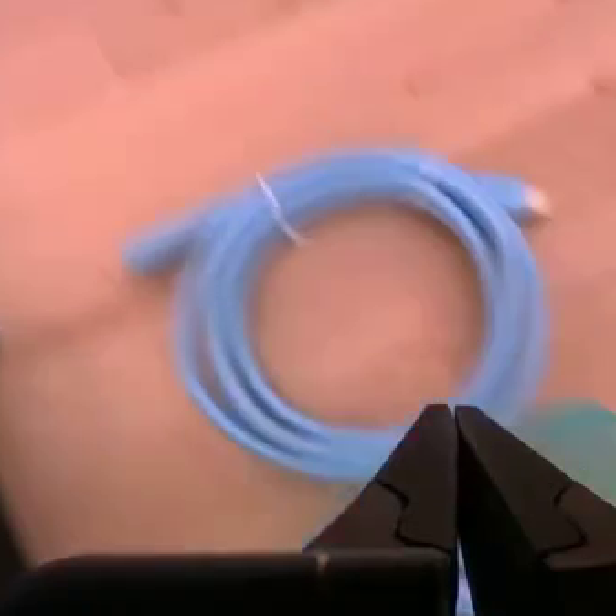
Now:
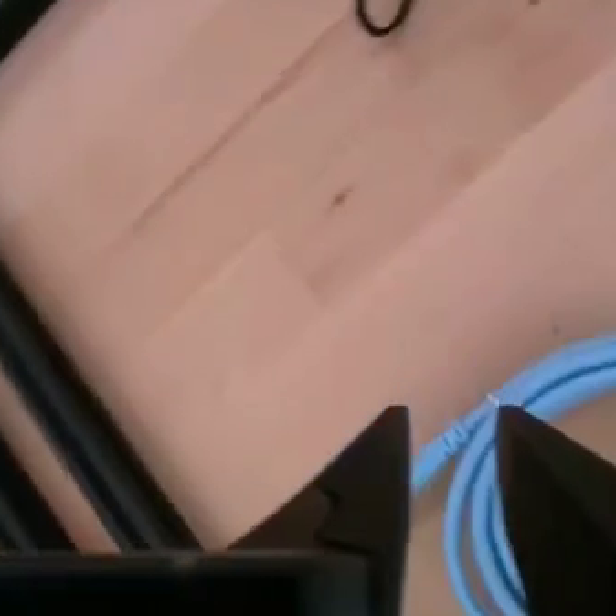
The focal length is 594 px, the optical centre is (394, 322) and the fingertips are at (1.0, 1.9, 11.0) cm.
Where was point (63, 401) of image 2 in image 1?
out of view
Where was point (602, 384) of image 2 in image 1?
[367, 196]
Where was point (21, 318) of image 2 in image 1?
out of view
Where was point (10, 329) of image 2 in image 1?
out of view
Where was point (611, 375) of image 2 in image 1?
[376, 191]
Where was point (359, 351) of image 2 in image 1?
[150, 132]
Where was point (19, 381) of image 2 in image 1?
out of view
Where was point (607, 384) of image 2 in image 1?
[372, 197]
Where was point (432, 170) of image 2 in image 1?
[260, 0]
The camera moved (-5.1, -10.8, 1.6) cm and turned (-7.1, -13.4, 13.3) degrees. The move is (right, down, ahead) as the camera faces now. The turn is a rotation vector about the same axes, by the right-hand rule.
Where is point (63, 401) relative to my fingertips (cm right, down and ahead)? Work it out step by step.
Match in image 1: out of view, so can't triangulate
Depth ≈ 27.4 cm
Right of the camera = (x - centre x) · depth / focal length = (63 - 394) · 27.4 / 594 = -15.3 cm
Down from the camera = (y - centre y) · depth / focal length = (401 - 322) · 27.4 / 594 = 3.6 cm
Offset = (right, down, depth) - fingertips = (-15.3, 3.6, 27.4) - (1.0, 1.9, 11.0) = (-16.3, 1.7, 16.4) cm
Would closing now pinch that exact spot? no
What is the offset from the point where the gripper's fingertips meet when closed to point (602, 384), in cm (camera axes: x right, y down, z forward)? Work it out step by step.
Match in image 1: (367, 196)
Lens distortion: small
With the camera's turn undone = (367, 196) rotated by (7.1, 13.4, -13.3) degrees = (469, 109)
Shift in y = 109 - 384 = -275 px
Pixels from centre = 109 - 322 = -213 px
Depth = (focal length · move down - pixels from centre · move ahead) / shift = (594 · (-10.8) - (-213) · 1.6) / (-275) = (-6415.2 - (-340.8)) / (-275) = -6074.4 / (-275) = 22.1 cm
Right of the camera = (x - centre x) · depth / focal length = (602 - 394) · 22.1 / 594 = 7.7 cm
Down from the camera = (y - centre y) · depth / focal length = (384 - 322) · 22.1 / 594 = 2.3 cm
Offset = (right, down, depth) - fingertips = (7.7, 2.3, 22.1) - (1.0, 1.9, 11.0) = (6.7, 0.4, 11.1) cm
Would closing now pinch that exact spot? no
